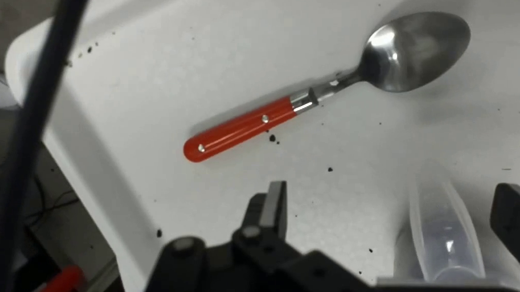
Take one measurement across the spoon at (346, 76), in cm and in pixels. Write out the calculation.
Physical span ≈ 19.1 cm
Opposite edges: (186, 141), (468, 28)
Apparent span = √((468 - 186)² + (141 - 28)²) = 304 px
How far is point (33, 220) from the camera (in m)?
1.349
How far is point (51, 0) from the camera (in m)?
1.063
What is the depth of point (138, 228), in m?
0.297
